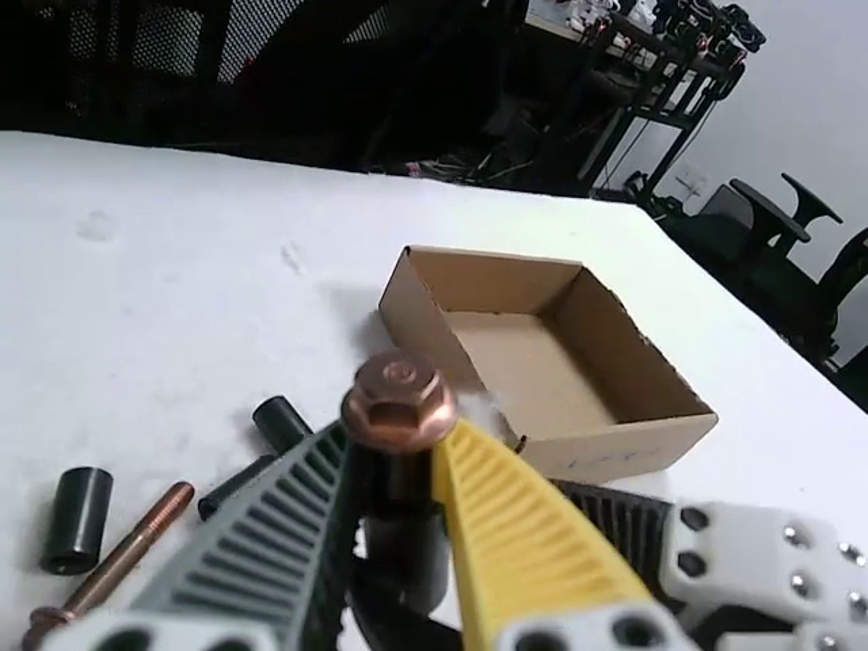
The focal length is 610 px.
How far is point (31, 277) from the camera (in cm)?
29.7
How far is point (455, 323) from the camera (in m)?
0.40
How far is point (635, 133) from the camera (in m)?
2.95
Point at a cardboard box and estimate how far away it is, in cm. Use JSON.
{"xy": [597, 449], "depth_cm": 30.7}
